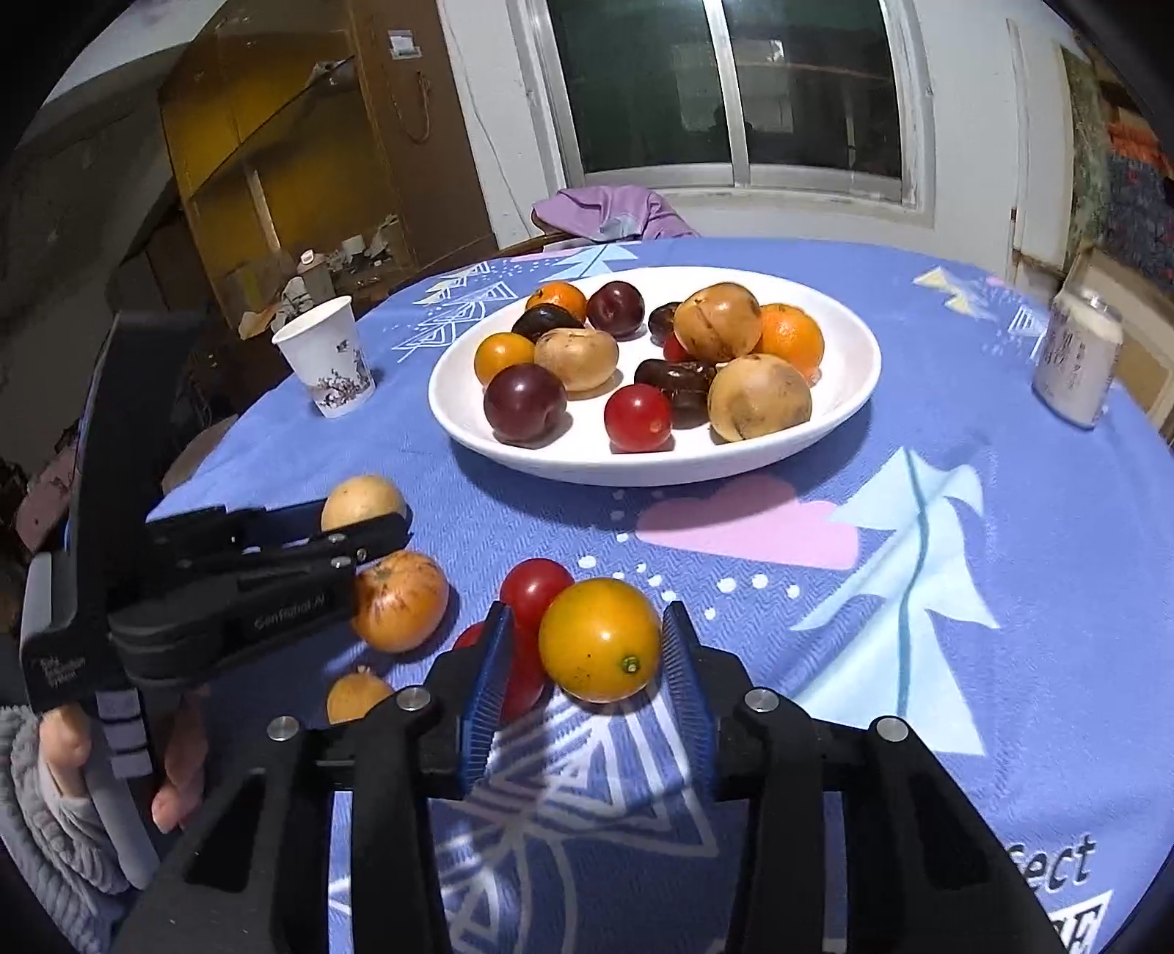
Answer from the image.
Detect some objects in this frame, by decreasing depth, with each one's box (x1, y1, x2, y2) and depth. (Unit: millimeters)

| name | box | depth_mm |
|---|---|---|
| purple cloth | [533, 186, 698, 242] | 927 |
| white paper cup | [272, 296, 375, 418] | 282 |
| dark brown date | [647, 302, 681, 346] | 271 |
| dark brown date | [511, 302, 583, 343] | 259 |
| red tomato | [663, 333, 692, 363] | 231 |
| yellow potato | [533, 328, 619, 392] | 231 |
| white oval plate | [429, 267, 881, 487] | 213 |
| dark brown date | [668, 391, 709, 429] | 201 |
| dark brown date | [634, 359, 716, 398] | 196 |
| red tomato | [604, 384, 672, 452] | 185 |
| yellow potato | [708, 354, 812, 441] | 168 |
| red tomato | [500, 558, 574, 658] | 138 |
| red tomato | [453, 622, 547, 724] | 129 |

